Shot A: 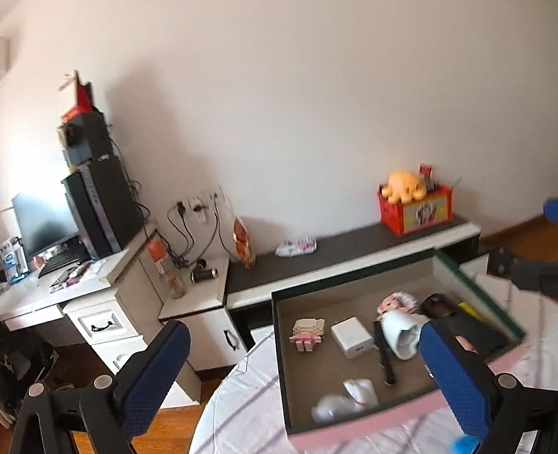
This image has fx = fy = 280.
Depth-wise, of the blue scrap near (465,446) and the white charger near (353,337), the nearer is the blue scrap.
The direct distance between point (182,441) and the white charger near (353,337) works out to 107.1 cm.
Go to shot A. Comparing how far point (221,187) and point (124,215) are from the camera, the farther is point (221,187).
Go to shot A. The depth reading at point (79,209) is 88.1 cm.
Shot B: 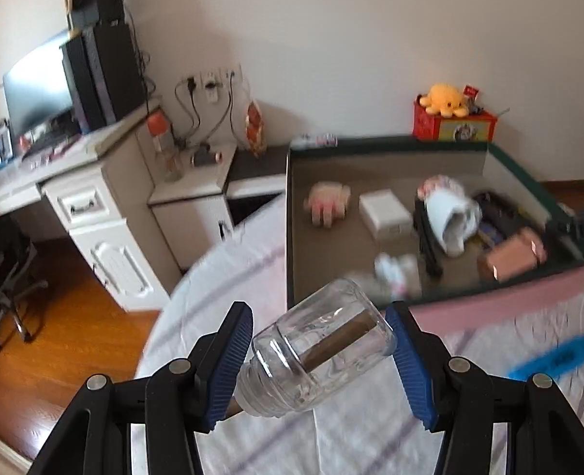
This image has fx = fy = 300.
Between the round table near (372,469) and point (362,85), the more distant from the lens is point (362,85).
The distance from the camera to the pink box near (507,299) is 17.4 cm.
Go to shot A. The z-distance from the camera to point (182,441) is 87.4 cm.
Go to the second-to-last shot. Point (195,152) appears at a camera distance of 120.1 cm.
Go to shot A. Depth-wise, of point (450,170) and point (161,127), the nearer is point (161,127).
